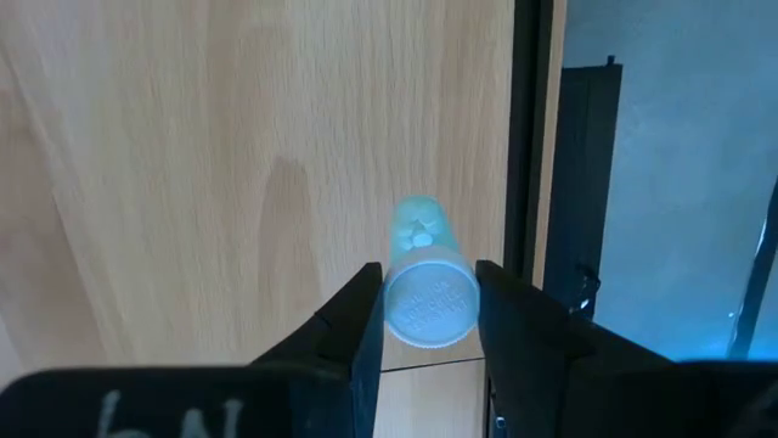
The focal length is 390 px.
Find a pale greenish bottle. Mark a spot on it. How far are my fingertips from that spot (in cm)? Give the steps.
Where the fingertips would meet: pixel (425, 283), depth ≈ 10.9 cm
Pale greenish bottle: pixel (424, 290), depth ≈ 9.6 cm
Forward = object depth - fingertip depth = 9.6 - 10.9 = -1.3 cm
Right of the fingertips ≈ -0.1 cm
Down from the fingertips ≈ -0.1 cm
Total distance = √(forward² + right² + down²) = √((-1.3)² + (-0.1)² + (-0.1)²) = 1.3 cm
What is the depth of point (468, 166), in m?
0.174
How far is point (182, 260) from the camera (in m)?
0.175
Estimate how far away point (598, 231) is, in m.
0.584
